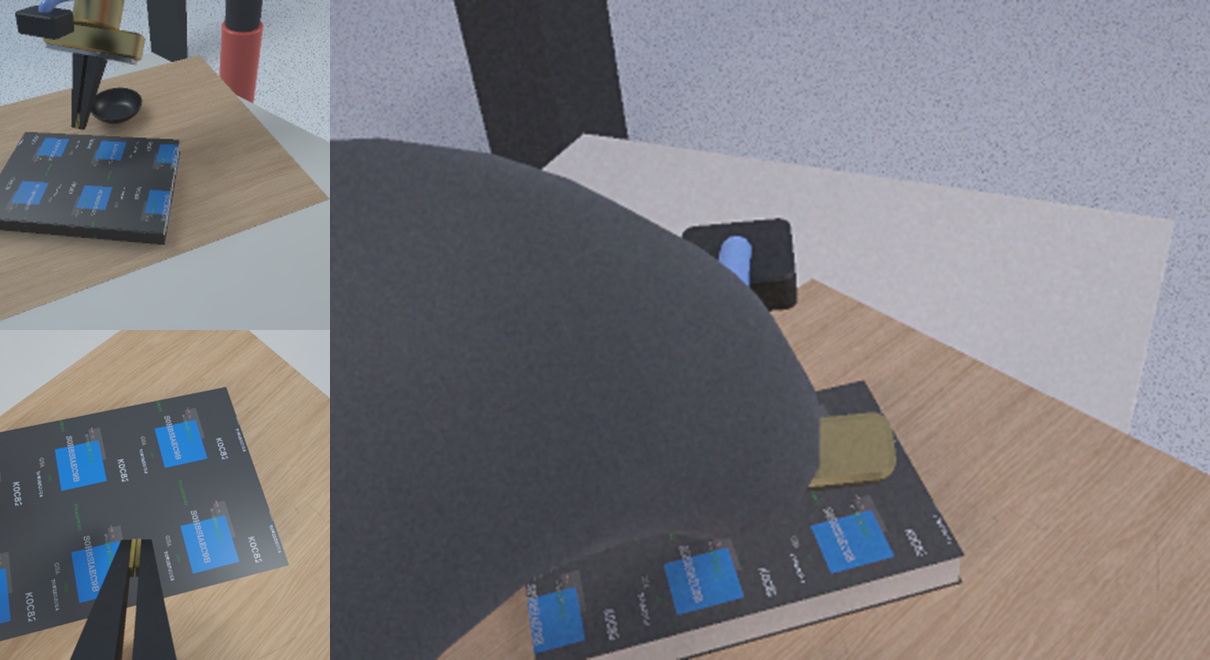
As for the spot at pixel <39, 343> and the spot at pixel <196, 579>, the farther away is the spot at pixel <39, 343>.
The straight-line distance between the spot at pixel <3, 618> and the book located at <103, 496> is 4.6 inches.
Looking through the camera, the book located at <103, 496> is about 7.4 inches away.
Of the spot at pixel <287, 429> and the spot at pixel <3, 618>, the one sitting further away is the spot at pixel <287, 429>.
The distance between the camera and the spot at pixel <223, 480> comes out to 7.8 inches.
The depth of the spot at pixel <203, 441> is 8.1 inches.
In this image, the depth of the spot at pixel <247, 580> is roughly 8.1 inches.
